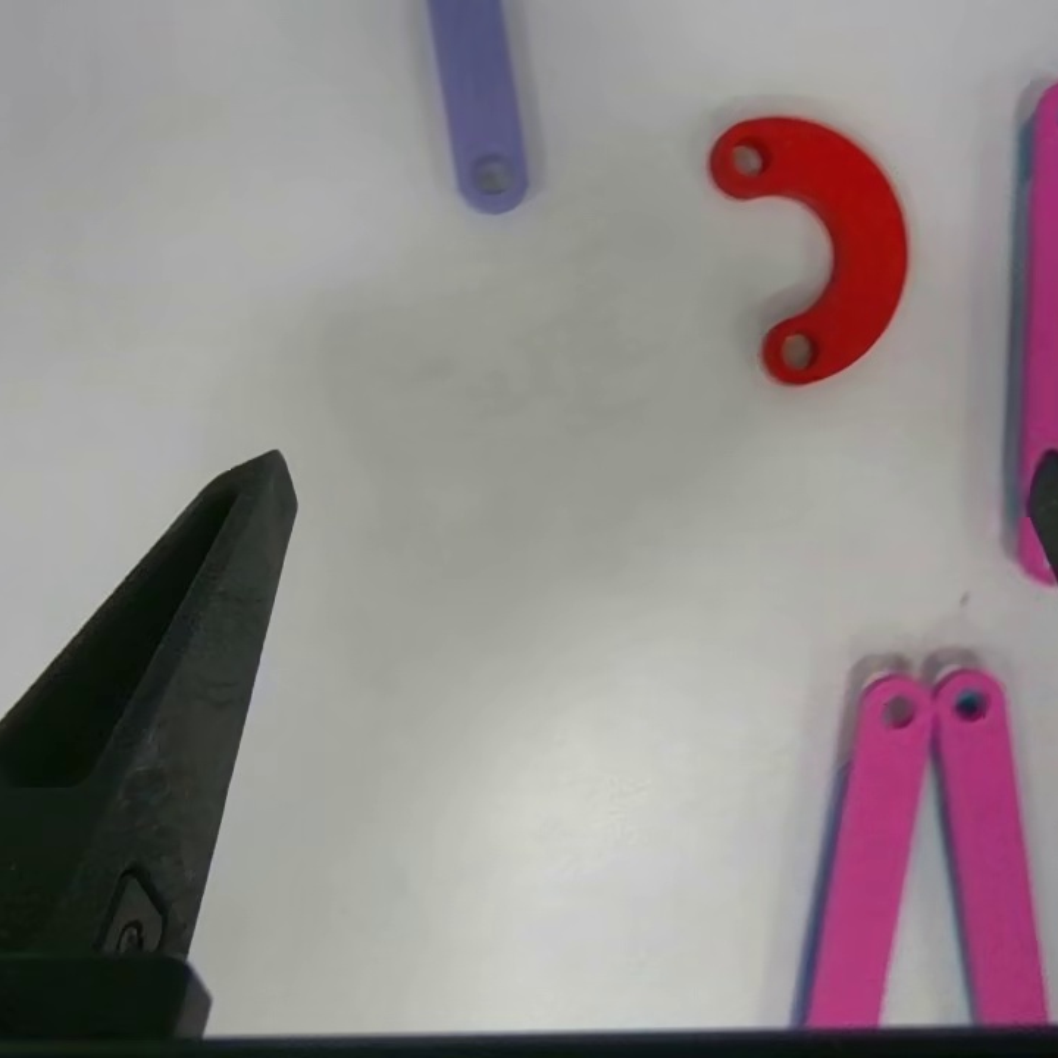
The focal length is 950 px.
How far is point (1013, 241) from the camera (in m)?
0.255
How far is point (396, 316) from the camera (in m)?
0.242
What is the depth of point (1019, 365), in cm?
25.7
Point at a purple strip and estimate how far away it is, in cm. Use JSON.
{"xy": [478, 103], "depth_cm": 23.4}
